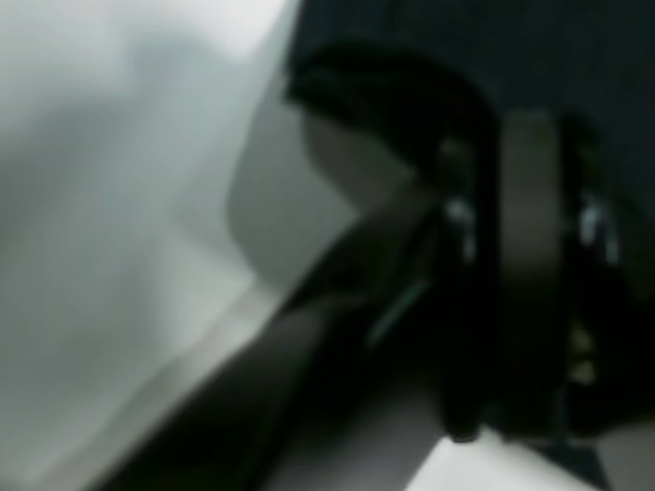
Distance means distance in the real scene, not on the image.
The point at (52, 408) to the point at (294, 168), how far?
The direct distance between the point at (52, 408) and the point at (294, 168) works out to 3.0 inches.

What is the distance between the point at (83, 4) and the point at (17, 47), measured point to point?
Measured in 3D, the distance from the point at (83, 4) to the point at (17, 47) is 0.7 inches.

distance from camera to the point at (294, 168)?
From where the picture was taken, the point at (294, 168) is about 7.8 inches away.

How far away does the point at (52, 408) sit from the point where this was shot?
Relative to the camera, the point at (52, 408) sits at a depth of 7.7 inches.

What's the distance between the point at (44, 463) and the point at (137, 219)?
Measured point to point, the point at (44, 463) and the point at (137, 219) are 2.2 inches apart.

